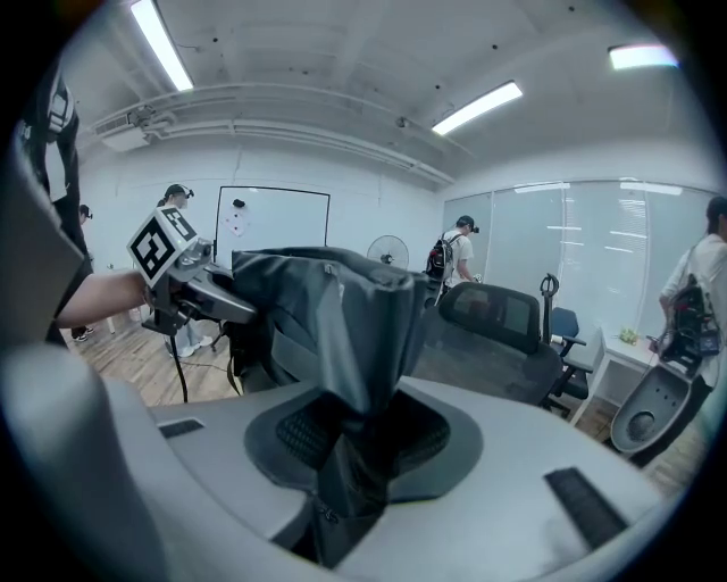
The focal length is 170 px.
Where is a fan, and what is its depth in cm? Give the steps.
Pixel: (387, 249)
Edges: (371, 245), (408, 254)
Apparent span = sqrt((408 - 371)**2 + (254 - 245)**2) = 38 px
Real span ~ 70.4 cm
Depth = focal length * real span / apparent span = 170 * 70.4 / 38 = 314.9 cm
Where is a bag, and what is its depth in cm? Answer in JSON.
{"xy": [440, 264], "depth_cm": 182.4}
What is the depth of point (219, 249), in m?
1.515
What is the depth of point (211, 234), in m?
2.141
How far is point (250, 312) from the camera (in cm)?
19.5
